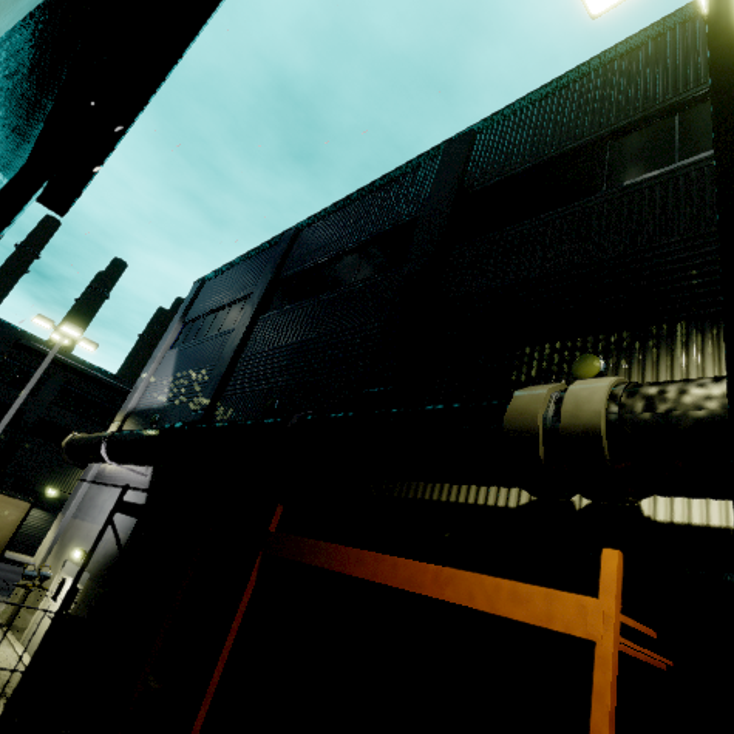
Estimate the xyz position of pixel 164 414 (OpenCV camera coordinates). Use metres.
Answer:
(-7.18, 1.64, 18.23)

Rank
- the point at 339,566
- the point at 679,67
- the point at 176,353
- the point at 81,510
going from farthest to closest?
the point at 176,353
the point at 81,510
the point at 679,67
the point at 339,566

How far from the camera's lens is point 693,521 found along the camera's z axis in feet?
16.3

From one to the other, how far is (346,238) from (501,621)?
11511 mm

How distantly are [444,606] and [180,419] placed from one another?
12747 millimetres

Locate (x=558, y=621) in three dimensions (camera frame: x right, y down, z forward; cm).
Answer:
(139, 182, 363)

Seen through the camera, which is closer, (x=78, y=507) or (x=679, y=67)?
(x=679, y=67)

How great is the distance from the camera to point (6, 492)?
888 inches

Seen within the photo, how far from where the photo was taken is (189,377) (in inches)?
726

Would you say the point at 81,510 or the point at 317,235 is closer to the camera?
the point at 317,235

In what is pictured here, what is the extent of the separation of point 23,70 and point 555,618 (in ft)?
26.7

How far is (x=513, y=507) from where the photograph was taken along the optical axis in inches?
256

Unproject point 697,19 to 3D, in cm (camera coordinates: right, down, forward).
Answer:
(620, -653, 851)

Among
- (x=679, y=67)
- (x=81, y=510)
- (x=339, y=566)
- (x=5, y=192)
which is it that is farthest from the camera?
(x=81, y=510)

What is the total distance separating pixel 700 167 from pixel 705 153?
10.6 inches

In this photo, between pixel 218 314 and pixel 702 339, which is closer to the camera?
pixel 702 339

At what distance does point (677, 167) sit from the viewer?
7218mm

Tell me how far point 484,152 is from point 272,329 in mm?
7931

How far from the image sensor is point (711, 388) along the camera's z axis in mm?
3955

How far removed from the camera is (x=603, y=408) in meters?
4.43

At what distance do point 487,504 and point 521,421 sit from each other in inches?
88.2

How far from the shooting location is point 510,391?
294 inches

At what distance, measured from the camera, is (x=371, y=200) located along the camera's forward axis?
1501 centimetres
